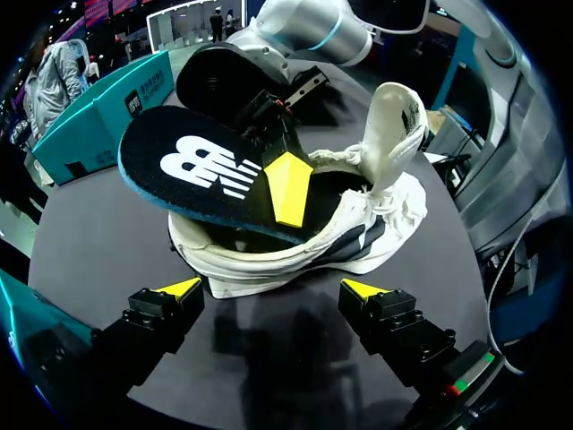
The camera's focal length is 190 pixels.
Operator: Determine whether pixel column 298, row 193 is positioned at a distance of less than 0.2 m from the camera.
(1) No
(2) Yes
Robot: (2) Yes
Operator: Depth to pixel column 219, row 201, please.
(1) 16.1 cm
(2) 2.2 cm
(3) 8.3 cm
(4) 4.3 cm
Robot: (3) 8.3 cm
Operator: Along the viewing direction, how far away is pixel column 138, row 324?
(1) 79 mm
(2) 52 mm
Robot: (2) 52 mm
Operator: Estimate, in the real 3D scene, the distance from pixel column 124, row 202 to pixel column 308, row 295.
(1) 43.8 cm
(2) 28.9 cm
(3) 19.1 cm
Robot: (2) 28.9 cm
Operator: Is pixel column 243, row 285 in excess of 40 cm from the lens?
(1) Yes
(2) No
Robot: (2) No
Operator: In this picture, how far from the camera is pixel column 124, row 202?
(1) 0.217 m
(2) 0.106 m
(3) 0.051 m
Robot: (1) 0.217 m
